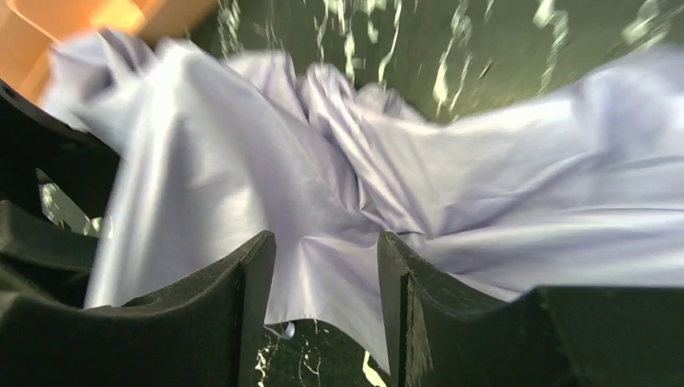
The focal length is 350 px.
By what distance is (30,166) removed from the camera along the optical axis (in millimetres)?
191

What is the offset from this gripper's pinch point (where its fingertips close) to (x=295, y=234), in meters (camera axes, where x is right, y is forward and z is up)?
(-0.023, 0.082, -0.007)

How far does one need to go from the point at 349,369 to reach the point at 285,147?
0.20 meters

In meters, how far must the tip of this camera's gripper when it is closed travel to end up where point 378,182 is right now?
0.10

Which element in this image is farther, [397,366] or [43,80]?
[43,80]

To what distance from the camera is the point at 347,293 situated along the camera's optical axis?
0.24 metres

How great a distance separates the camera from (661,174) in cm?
19.2

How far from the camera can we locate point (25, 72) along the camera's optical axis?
1.145 ft

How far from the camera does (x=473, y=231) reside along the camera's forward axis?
225 millimetres

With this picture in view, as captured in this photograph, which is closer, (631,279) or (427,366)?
(427,366)

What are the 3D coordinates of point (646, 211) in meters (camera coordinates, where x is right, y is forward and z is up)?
(0.171, 0.194, -0.008)

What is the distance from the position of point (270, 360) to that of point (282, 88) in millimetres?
250

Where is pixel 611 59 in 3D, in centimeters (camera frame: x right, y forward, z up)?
(15.2, 19.6, 7.8)

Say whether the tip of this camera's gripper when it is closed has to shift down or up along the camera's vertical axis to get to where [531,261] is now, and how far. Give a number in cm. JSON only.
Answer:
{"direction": "down", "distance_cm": 2.3}

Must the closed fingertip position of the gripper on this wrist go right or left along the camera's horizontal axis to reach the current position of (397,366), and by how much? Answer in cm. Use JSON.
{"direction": "right", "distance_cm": 2.3}

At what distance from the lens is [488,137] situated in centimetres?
21.5

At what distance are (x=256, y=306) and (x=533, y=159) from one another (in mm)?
181

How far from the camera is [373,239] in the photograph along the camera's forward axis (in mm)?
248

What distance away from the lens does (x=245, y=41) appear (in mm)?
298

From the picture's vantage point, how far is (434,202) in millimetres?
230

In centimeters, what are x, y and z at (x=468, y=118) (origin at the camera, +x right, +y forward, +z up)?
(8.2, 22.7, 5.1)

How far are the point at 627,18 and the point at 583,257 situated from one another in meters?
0.14

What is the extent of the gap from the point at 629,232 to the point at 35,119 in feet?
1.09

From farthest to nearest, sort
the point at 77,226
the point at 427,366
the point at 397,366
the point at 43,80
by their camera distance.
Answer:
1. the point at 77,226
2. the point at 43,80
3. the point at 397,366
4. the point at 427,366

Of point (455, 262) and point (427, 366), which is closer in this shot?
point (427, 366)

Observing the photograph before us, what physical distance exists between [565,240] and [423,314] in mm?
181

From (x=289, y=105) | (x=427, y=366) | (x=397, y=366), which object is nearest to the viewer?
(x=427, y=366)
